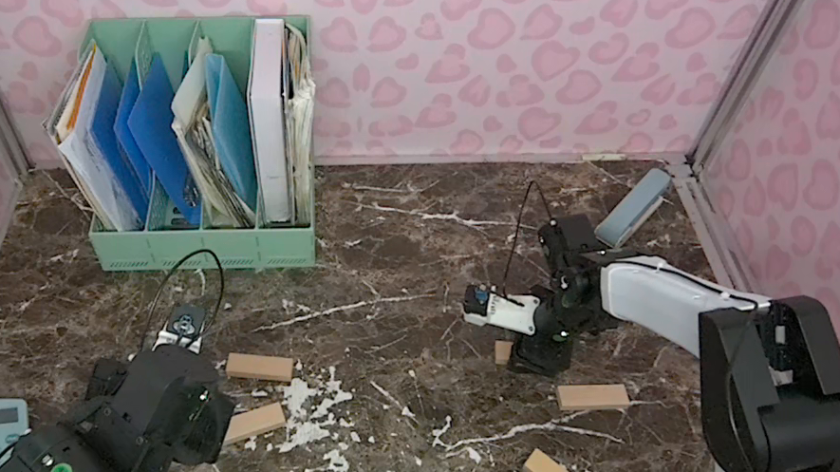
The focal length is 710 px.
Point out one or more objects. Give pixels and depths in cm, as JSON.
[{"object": "wooden block", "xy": [267, 368], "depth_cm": 98.6}, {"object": "green file organizer", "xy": [179, 142], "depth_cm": 97.3}, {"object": "white folder in organizer", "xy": [269, 113], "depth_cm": 96.1}, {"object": "blue folders in organizer", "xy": [141, 141], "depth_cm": 100.8}]
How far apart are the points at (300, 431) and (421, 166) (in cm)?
51.2
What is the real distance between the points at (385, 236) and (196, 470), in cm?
45.4
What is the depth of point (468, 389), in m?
0.963
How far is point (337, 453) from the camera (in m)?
0.905
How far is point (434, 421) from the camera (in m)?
0.936
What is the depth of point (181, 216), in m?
1.142
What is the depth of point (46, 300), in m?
1.064
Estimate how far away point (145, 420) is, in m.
0.533
